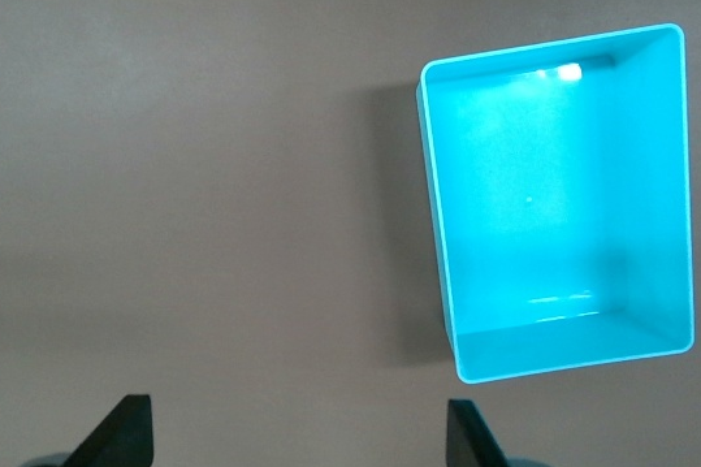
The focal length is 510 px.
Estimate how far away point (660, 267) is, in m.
0.54
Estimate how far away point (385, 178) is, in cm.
57.8
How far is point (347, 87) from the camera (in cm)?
56.2
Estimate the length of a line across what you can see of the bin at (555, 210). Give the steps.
Actual span ≈ 32.1 cm
Opposite edges: (546, 44), (590, 365)
Span in pixels = sqrt((590 - 546)^2 + (365 - 44)^2) = 324 px
